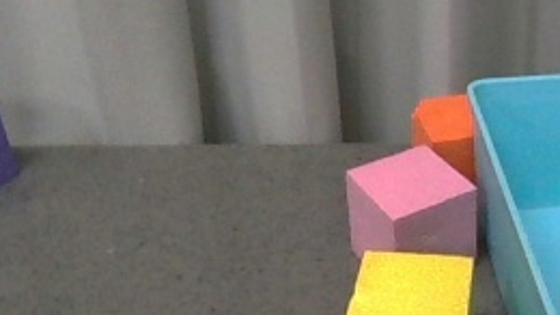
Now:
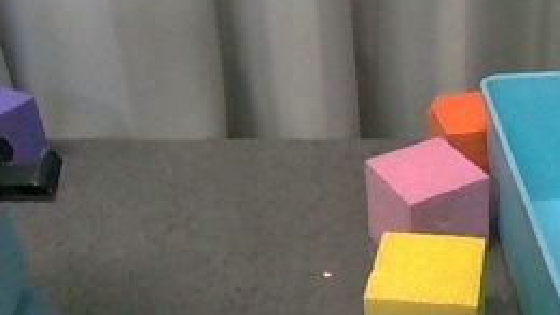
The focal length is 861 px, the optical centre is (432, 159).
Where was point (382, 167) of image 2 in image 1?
[364, 178]
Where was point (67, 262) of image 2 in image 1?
[32, 281]
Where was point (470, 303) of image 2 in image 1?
out of view
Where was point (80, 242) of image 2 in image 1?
[46, 260]
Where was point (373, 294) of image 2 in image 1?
out of view
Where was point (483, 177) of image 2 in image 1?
[470, 189]
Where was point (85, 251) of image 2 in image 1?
[50, 269]
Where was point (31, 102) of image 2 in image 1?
out of view
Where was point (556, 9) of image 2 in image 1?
[545, 7]
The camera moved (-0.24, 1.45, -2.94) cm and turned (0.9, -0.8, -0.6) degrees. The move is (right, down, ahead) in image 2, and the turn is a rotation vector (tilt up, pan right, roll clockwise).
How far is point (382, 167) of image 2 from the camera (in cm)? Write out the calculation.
Match in image 1: (364, 178)
Lens distortion: small
Corrected for the turn = (364, 178) rotated by (-0.9, 0.8, 0.6) degrees = (376, 191)
Disparity in y = 191 − 167 = 24 px
Pixels from centre = 191 − 159 = 32 px
Depth = (focal length × move down − pixels from centre × move ahead) / disparity = (861 × 1.45 − 32 × (-2.94)) / 24 = (1248.45 − (-94.08)) / 24 = 1342.53 / 24 = 55.9 cm
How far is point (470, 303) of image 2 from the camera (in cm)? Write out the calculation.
Match in image 1: out of view, so can't triangulate
Depth by eye ≈ 43.5 cm
